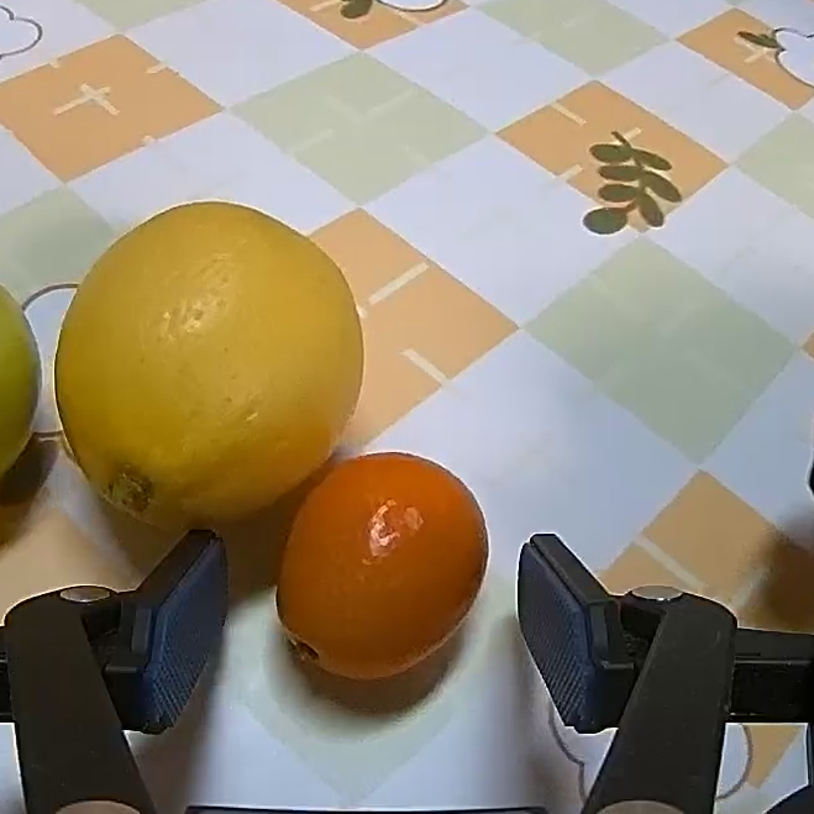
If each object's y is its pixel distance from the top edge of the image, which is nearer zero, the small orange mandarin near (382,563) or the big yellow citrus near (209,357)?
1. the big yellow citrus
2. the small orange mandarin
1
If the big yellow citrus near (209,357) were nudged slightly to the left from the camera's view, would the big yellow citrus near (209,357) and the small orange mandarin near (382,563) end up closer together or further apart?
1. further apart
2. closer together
1
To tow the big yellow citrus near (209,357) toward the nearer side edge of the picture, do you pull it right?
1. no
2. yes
1
